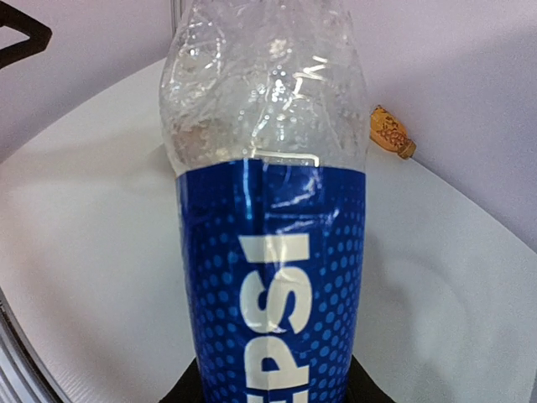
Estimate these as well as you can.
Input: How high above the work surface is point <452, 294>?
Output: About 0.0 centimeters
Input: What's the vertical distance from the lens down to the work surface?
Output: About 36.4 centimeters
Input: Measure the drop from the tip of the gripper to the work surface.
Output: About 25.8 centimeters
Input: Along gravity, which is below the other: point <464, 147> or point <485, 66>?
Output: Point <464, 147>
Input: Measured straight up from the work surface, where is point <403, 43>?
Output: About 20.7 centimeters
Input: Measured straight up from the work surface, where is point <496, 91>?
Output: About 22.0 centimeters
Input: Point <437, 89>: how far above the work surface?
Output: About 15.8 centimeters
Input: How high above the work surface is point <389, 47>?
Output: About 18.6 centimeters
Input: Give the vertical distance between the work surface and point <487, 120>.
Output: About 16.3 centimeters
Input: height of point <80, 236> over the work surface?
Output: About 0.0 centimeters
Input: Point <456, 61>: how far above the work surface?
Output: About 22.5 centimeters
